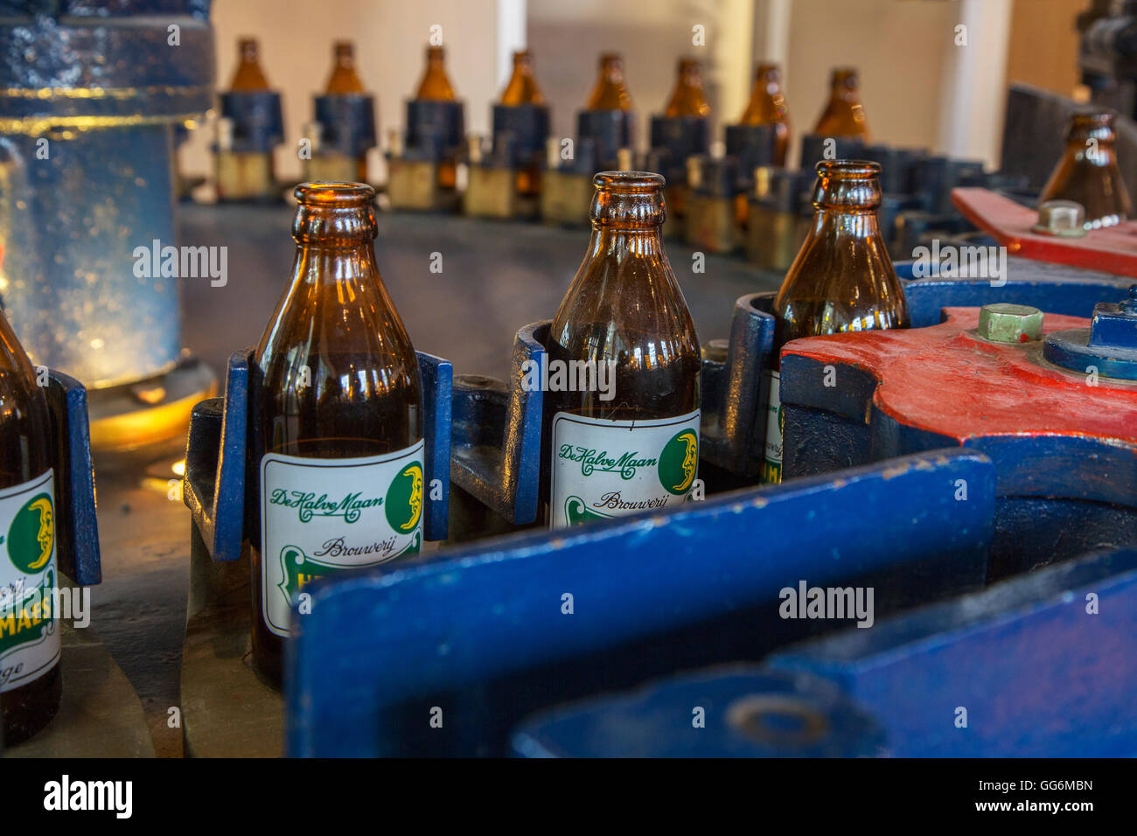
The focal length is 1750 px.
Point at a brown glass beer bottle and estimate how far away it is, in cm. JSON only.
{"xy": [332, 419], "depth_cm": 68.5}
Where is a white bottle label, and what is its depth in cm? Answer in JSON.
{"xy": [333, 520], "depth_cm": 66.3}
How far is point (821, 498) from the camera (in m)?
0.59
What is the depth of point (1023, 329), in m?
0.75
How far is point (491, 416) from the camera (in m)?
0.82
